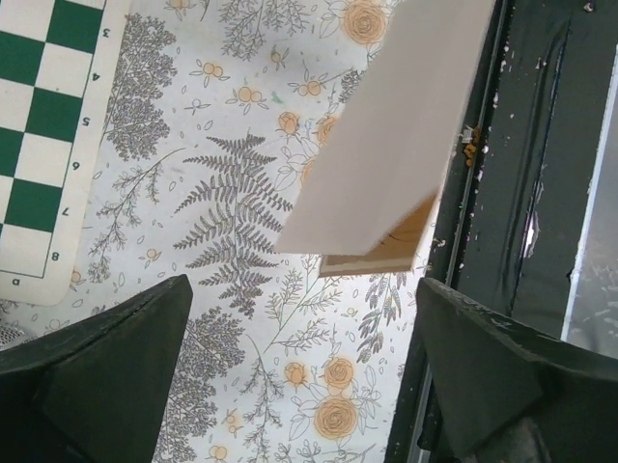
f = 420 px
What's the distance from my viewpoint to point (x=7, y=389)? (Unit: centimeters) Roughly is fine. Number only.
6
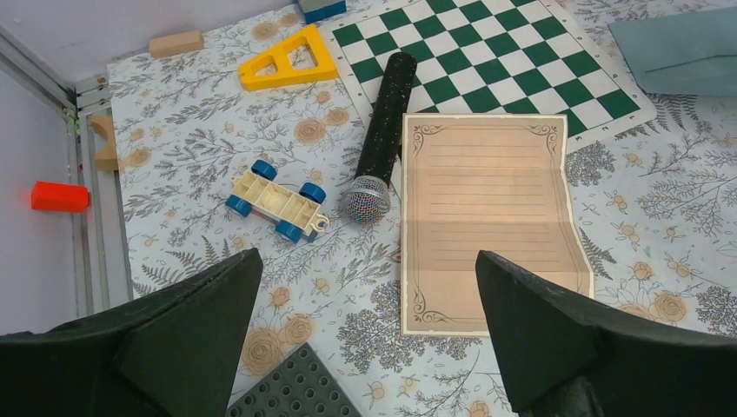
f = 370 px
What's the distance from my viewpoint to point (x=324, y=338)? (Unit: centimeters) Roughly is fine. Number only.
37
